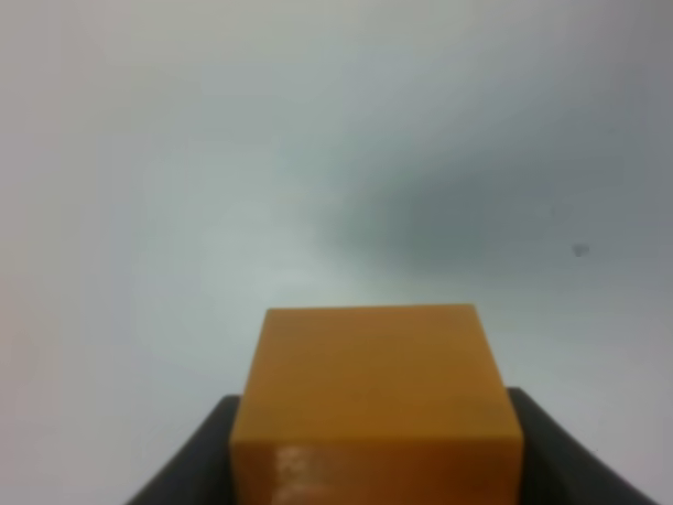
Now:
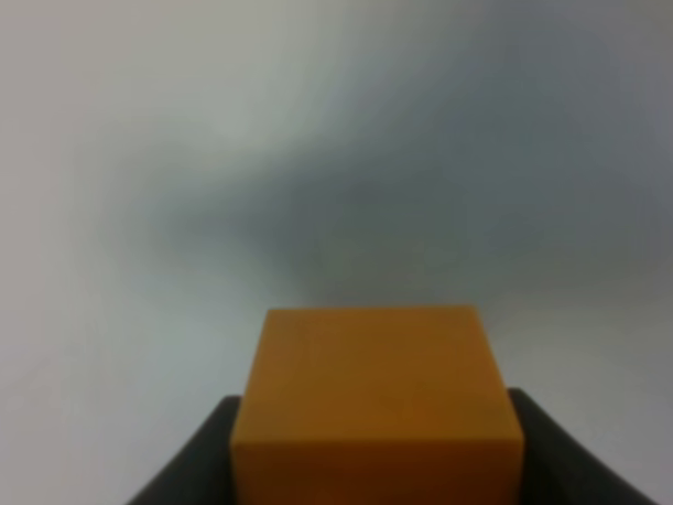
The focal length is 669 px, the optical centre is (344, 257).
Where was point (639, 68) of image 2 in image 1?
out of view
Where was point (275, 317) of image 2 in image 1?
moved
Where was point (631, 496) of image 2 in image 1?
on the gripper
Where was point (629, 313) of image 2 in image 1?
out of view
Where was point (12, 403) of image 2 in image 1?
out of view
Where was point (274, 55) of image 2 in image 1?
out of view
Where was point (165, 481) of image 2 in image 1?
on the gripper
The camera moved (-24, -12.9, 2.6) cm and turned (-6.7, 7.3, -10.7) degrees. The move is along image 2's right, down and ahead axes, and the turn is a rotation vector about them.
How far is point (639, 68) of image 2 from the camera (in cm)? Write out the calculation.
In image 1: out of view, so can't triangulate
Estimated depth: about 15.6 cm
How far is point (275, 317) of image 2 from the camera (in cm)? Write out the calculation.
In image 1: it moved, so can't triangulate
Estimated depth: about 13.5 cm
